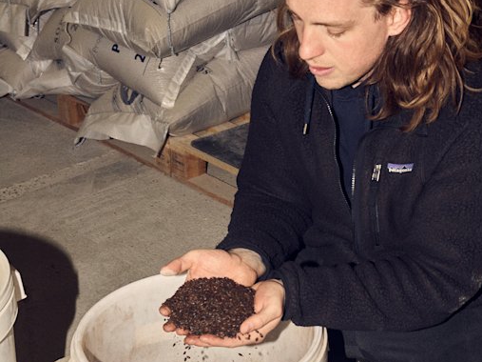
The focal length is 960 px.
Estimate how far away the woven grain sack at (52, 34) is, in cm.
359.6
